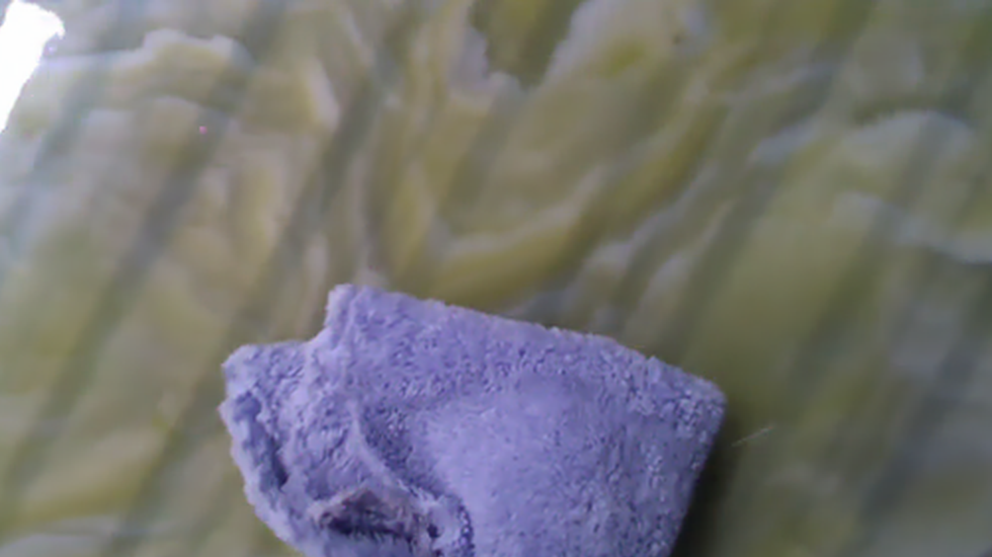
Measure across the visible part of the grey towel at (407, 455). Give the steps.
Actual size ≈ 12.1 cm
Edges: (233, 453), (703, 461)
Apparent size = √((703 - 233)² + (461 - 453)²) = 470 px
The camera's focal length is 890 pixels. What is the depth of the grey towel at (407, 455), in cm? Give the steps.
Depth = focal length × actual size / apparent size = 890 × 12.1 / 470 = 22.9 cm
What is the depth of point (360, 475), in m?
0.224
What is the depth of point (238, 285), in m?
0.281
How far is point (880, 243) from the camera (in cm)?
27.6
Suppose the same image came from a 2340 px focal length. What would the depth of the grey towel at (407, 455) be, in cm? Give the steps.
Depth = focal length × actual size / apparent size = 2340 × 12.1 / 470 = 60.2 cm
